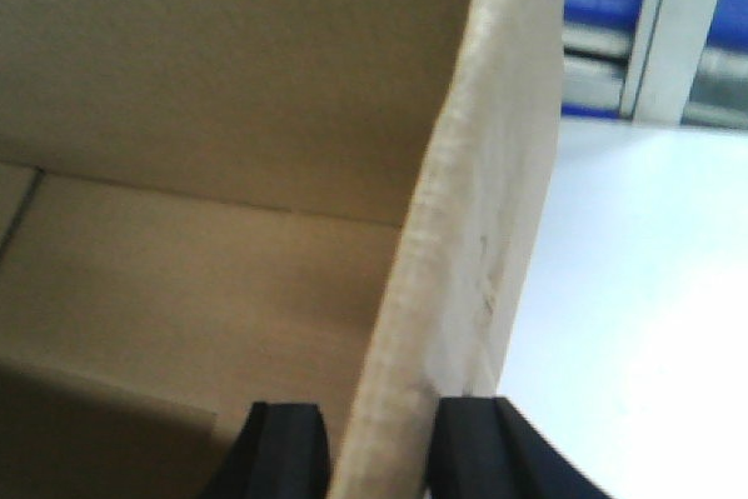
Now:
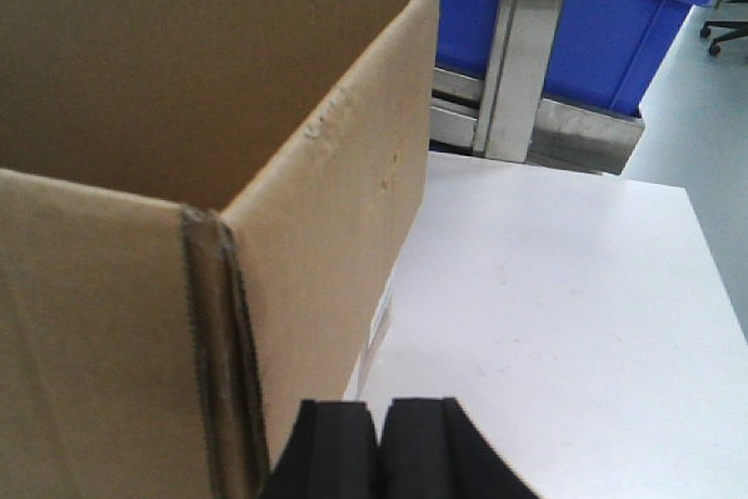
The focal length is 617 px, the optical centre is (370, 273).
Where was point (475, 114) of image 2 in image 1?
[623, 72]
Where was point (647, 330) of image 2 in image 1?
out of view
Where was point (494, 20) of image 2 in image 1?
out of view
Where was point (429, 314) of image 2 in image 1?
[569, 341]
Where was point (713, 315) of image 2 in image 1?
out of view
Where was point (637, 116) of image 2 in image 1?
out of view
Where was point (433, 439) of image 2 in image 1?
on the gripper
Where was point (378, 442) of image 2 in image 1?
on the gripper
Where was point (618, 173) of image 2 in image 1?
out of view
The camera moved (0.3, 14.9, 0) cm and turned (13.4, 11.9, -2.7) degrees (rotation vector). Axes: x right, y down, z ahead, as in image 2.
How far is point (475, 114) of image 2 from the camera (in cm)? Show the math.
In image 1: (623, 72)
Lens distortion: small
Without the rotation = (623, 72) rotated by (-13.4, -11.9, 2.7) degrees = (480, 238)
Parallax in y = 238 - 114 = 124 px
Pixels from centre = 238 - 273 = -35 px
Depth = (focal length * move down - pixels from centre * move ahead) / parallax = (617 * 14.9 - (-35) * 0) / 124 = (9193.3 - 0) / 124 = 9193.3 / 124 = 74.1 cm
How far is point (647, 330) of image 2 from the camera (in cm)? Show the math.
In image 1: out of view, so can't triangulate
Depth ≈ 51.4 cm
